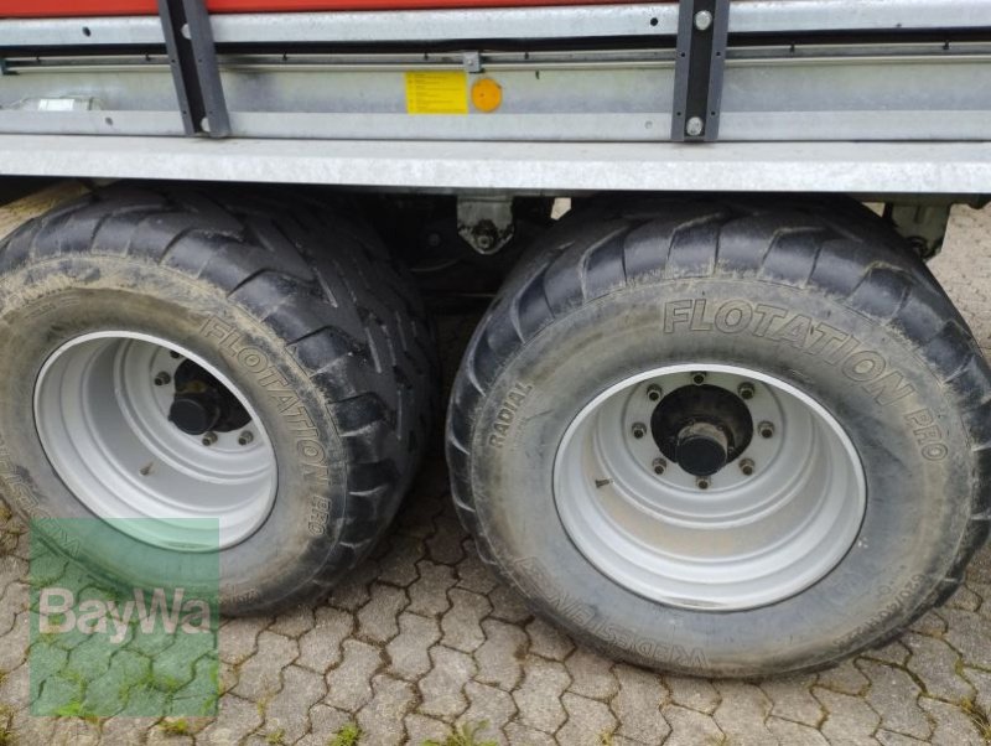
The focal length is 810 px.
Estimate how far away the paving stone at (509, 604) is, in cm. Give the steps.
Endpoints: (493, 589), (524, 625)
Physical size: about 14.2 cm
Size in pixels = sqrt((524 - 493)^2 + (625 - 589)^2) = 48 px
Distance = focal length * physical size / size in pixels = 810 * 14.2 / 48 = 239.6 cm
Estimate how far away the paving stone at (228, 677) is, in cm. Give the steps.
Endpoints: (222, 663), (222, 696)
Physical size: about 9.2 cm
Size in pixels = 696 - 663 = 33 px
Distance = focal length * physical size / size in pixels = 810 * 9.2 / 33 = 225.8 cm
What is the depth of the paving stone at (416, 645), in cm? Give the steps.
Endpoints: (421, 615), (403, 676)
Physical size: about 18.2 cm
Size in pixels = sqrt((421 - 403)^2 + (676 - 615)^2) = 64 px
Distance = focal length * physical size / size in pixels = 810 * 18.2 / 64 = 230.3 cm
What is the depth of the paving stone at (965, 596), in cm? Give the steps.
Endpoints: (943, 602), (983, 602)
Physical size: about 11.7 cm
Size in pixels = 983 - 943 = 40 px
Distance = focal length * physical size / size in pixels = 810 * 11.7 / 40 = 236.9 cm
